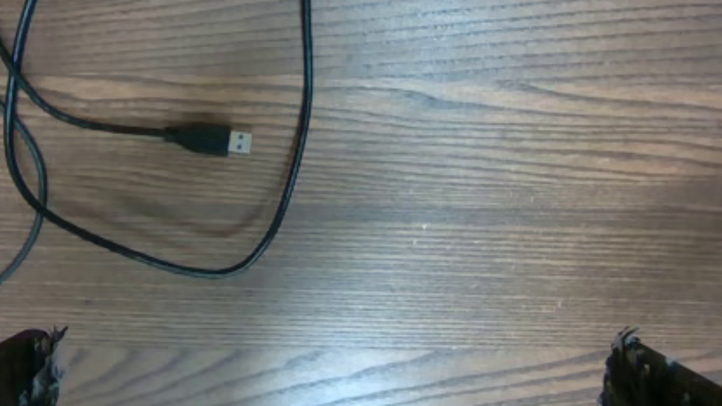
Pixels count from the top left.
how far away is the spot at pixel x=261, y=344 from the spot at pixel x=502, y=169
[millimeters] A rough figure will do. Tell me briefly.
Answer: approx 178 mm
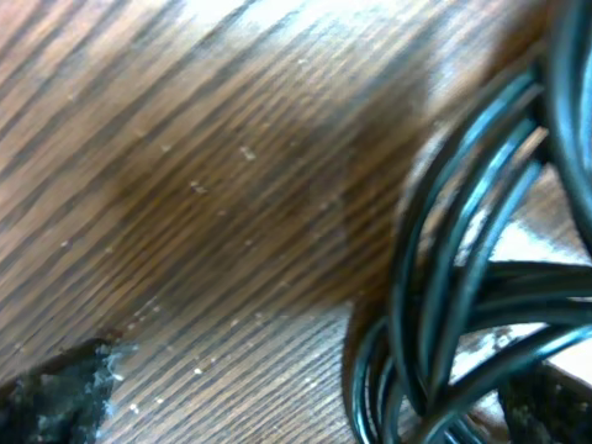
how far away is the spot at pixel x=524, y=259 from the spot at pixel x=591, y=239
[millimeters] A rough figure will do. Tell me briefly.
Answer: approx 28 mm
